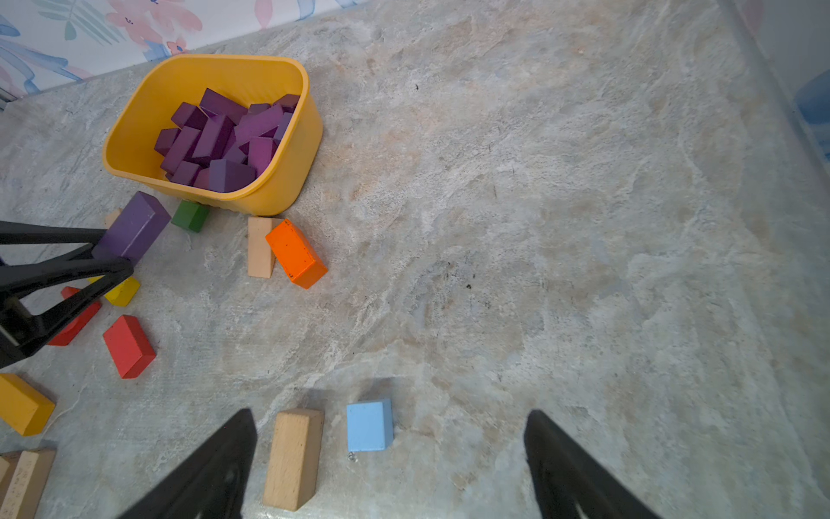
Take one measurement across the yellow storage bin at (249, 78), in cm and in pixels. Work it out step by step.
Real size ≈ 25.3 cm
Edges: (126, 105), (318, 146)
Size in the image = sqrt((318 - 126)^2 + (146 - 105)^2) = 196 px
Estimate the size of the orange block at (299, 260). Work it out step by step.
Real size ≈ 6.8 cm
Edges: (276, 226), (314, 282)
Size in the image = sqrt((314 - 276)^2 + (282 - 226)^2) = 68 px
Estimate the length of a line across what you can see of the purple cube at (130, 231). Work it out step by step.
Real size ≈ 3.6 cm
Edges: (115, 220), (149, 246)
Size in the image = sqrt((149 - 115)^2 + (246 - 220)^2) = 43 px
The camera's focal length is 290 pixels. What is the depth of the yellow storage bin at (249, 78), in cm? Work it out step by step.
Distance from the camera = focal length * real size / size in the image = 290 * 25.3 / 196 = 37.4 cm
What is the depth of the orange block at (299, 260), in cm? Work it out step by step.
Distance from the camera = focal length * real size / size in the image = 290 * 6.8 / 68 = 29.0 cm
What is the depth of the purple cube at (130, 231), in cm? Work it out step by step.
Distance from the camera = focal length * real size / size in the image = 290 * 3.6 / 43 = 24.3 cm
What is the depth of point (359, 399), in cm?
27.6
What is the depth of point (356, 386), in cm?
28.0
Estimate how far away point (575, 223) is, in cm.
28.6
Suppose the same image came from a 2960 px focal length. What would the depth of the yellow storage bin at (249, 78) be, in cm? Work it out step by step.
Distance from the camera = focal length * real size / size in the image = 2960 * 25.3 / 196 = 382.1 cm
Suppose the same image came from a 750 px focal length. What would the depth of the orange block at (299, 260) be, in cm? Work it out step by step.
Distance from the camera = focal length * real size / size in the image = 750 * 6.8 / 68 = 75.0 cm
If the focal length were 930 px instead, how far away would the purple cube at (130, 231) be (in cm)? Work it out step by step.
Distance from the camera = focal length * real size / size in the image = 930 * 3.6 / 43 = 77.9 cm
